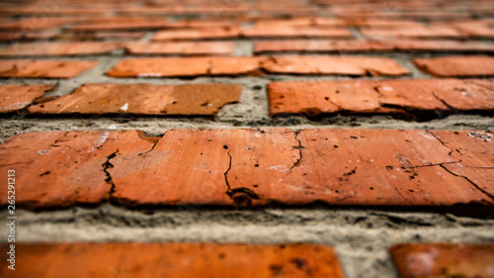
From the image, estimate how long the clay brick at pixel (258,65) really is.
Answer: 23.3 cm
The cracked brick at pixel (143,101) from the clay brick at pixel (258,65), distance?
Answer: 9.4 cm
